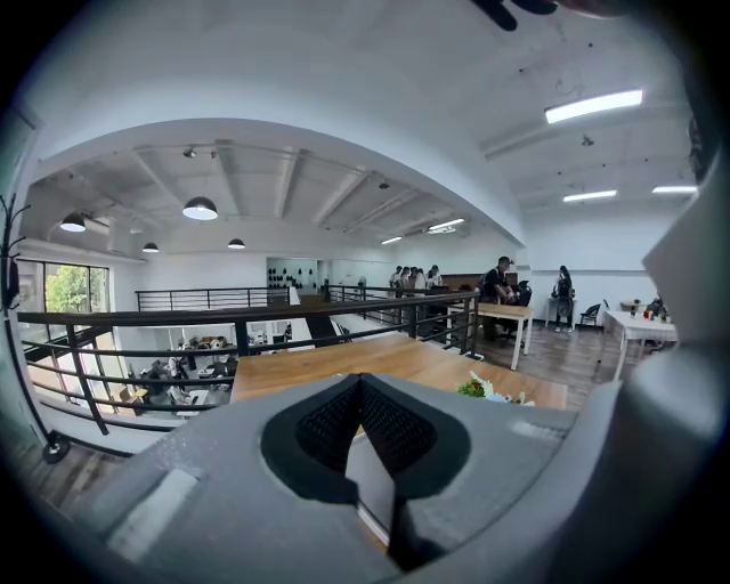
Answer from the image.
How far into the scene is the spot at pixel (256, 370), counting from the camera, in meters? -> 0.64 m
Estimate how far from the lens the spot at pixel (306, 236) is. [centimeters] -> 654 cm
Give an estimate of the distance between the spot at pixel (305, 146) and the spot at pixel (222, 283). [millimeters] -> 6305 mm
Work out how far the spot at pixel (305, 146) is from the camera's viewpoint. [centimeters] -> 108 cm
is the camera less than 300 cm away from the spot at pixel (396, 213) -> no
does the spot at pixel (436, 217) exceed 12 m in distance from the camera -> no
